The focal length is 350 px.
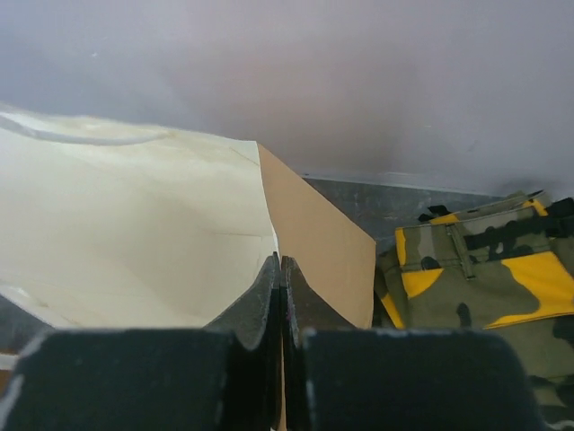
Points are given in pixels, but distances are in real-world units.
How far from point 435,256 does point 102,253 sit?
0.30m

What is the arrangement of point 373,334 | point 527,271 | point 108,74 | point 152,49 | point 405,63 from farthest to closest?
point 108,74, point 527,271, point 152,49, point 405,63, point 373,334

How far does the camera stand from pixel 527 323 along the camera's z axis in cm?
32.8

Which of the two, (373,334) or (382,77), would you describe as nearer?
(373,334)

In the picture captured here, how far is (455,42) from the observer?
248 mm

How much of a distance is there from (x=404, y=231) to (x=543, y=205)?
0.469 ft

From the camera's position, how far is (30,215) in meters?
0.24

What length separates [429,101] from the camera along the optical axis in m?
0.31

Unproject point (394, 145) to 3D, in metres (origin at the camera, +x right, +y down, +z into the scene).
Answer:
(0.117, -0.075, 0.381)

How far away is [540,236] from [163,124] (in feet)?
1.43

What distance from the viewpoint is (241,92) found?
1.145 ft

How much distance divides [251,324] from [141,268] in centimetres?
20.5

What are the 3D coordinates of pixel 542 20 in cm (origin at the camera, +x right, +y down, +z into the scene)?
(16.1, -12.4, 22.1)

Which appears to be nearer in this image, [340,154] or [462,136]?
[462,136]

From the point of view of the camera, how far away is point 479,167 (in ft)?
1.26

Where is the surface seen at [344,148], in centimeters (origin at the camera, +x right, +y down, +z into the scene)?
(6.6, -7.7, 40.7)

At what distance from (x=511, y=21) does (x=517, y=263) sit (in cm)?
22.7

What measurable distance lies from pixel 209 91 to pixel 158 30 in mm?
76

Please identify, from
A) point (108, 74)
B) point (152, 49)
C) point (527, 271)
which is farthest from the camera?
point (108, 74)

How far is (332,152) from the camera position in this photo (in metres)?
0.42

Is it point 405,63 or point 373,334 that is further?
point 405,63

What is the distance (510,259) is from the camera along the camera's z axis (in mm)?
348

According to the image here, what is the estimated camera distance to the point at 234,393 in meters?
0.04
